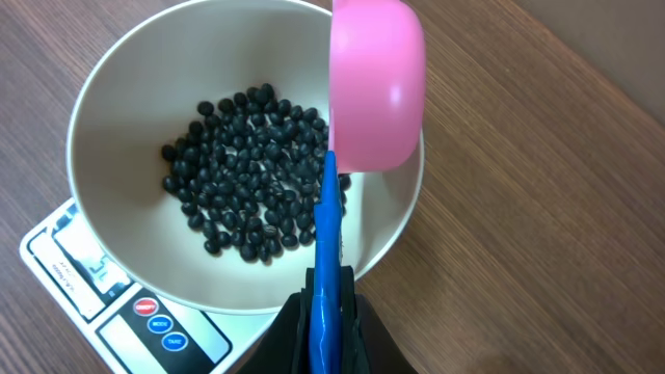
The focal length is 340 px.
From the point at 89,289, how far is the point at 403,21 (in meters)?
0.23

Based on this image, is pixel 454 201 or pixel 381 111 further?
pixel 454 201

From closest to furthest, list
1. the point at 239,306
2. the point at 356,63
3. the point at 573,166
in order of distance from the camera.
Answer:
the point at 356,63, the point at 239,306, the point at 573,166

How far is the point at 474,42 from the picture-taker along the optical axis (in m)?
0.33

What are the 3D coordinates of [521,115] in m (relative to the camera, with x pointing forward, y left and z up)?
(0.309, -0.178, 0.065)

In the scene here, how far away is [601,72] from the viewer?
33.7 cm

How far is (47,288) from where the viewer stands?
0.21 metres

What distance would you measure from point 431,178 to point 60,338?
287 millimetres

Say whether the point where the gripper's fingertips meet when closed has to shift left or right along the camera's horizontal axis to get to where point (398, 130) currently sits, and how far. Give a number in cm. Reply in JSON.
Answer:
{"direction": "right", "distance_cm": 2.6}

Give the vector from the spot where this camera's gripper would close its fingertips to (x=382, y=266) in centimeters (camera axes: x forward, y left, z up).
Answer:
(15.9, -4.1, -2.6)

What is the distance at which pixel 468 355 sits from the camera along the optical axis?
0.24 meters

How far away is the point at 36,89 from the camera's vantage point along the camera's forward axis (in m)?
0.26

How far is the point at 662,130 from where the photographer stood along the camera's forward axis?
0.33 m

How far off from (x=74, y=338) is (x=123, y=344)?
41mm

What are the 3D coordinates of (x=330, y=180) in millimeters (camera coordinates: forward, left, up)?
(107, -1, 2)

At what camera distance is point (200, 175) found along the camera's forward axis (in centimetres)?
21.4

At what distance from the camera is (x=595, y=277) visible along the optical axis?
0.27 metres

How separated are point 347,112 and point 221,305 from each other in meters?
0.10

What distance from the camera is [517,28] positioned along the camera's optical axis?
1.116ft

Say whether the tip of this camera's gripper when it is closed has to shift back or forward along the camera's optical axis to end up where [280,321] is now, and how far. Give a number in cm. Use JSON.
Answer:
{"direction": "back", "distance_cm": 2.1}

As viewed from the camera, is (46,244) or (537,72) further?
(537,72)

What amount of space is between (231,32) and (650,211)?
0.38m

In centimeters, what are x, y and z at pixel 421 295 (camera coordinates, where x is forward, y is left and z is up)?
(25.2, -6.9, -8.2)

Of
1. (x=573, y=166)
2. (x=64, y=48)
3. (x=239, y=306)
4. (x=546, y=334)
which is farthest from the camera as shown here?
(x=573, y=166)

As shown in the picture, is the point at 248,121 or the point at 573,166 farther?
the point at 573,166

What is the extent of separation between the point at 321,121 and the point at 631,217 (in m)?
0.29

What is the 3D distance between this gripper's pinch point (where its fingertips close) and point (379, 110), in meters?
0.07
